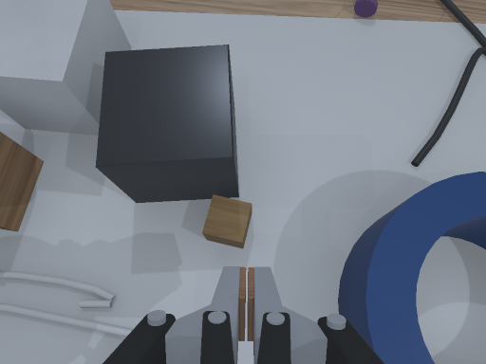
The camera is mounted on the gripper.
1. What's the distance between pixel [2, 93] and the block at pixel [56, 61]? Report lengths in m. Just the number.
0.038
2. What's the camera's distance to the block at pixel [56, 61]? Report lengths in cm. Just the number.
16.7
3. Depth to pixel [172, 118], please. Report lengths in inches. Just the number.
6.1
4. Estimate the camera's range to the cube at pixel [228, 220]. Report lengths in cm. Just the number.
17.8
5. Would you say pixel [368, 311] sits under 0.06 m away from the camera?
no
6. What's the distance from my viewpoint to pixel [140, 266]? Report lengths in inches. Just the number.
7.6
